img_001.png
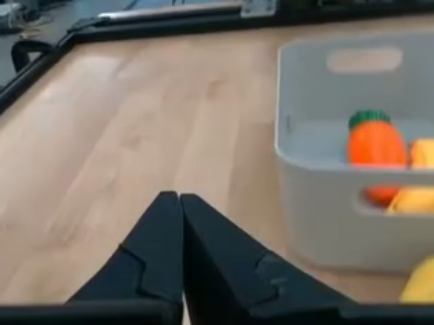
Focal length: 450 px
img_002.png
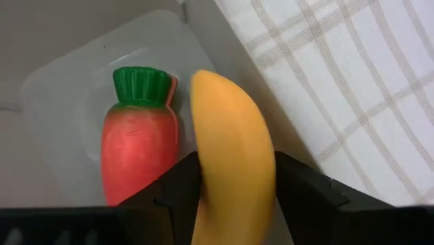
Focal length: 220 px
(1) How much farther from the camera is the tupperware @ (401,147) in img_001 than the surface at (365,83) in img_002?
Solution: 19.9 cm
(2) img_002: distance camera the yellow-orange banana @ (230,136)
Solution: 7.6 cm
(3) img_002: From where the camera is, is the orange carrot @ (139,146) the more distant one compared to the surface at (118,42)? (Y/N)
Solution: N
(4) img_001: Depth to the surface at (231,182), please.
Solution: 36.9 cm
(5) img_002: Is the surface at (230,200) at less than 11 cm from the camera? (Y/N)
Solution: Y
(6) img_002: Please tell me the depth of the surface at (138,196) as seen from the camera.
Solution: 6.3 cm
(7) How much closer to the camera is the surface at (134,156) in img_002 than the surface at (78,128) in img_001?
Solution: 37.0 cm
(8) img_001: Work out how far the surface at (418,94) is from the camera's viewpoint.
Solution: 39.8 cm
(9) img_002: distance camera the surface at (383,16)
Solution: 13.3 cm
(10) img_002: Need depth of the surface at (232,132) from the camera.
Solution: 7.6 cm
